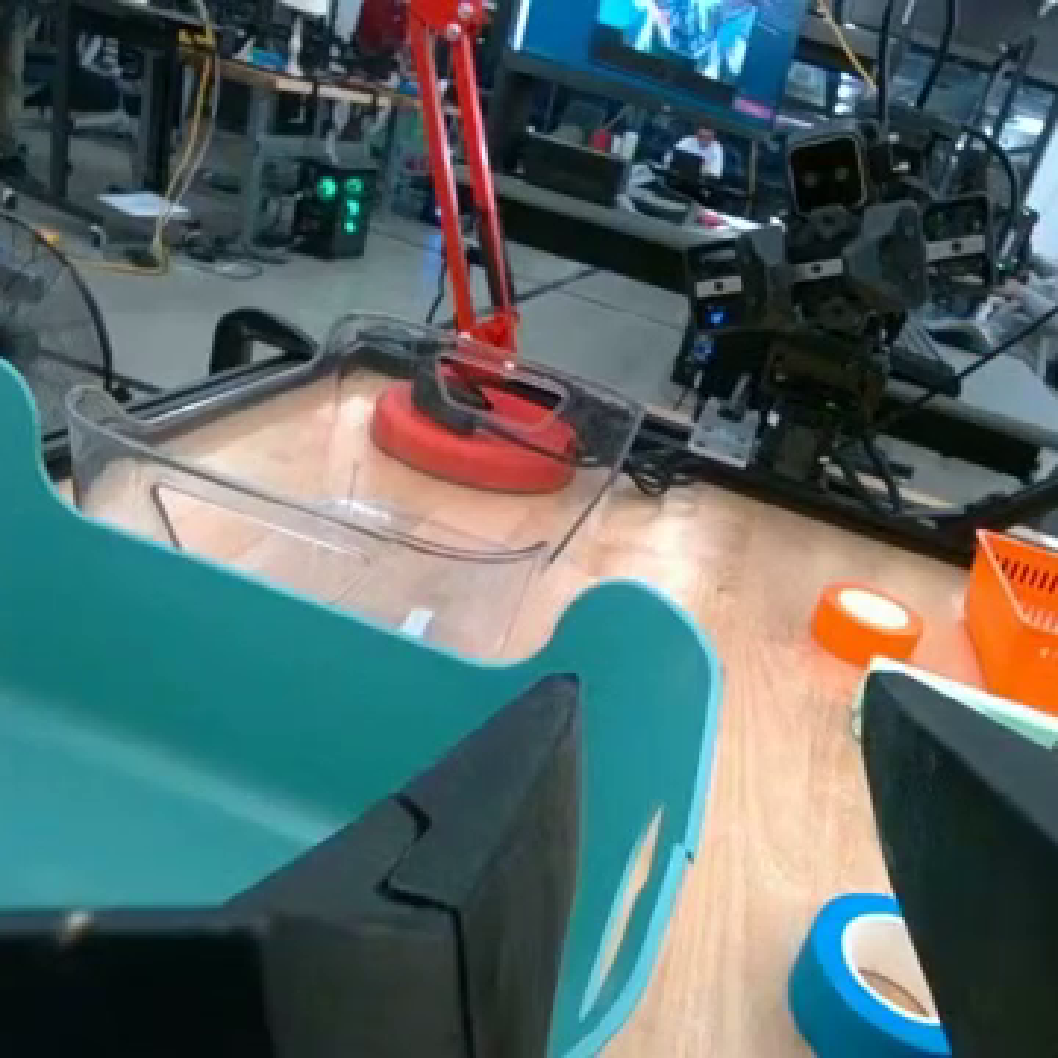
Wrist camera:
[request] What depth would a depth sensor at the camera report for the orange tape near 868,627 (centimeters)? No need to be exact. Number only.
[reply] 53
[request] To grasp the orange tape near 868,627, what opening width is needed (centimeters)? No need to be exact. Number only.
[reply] 6
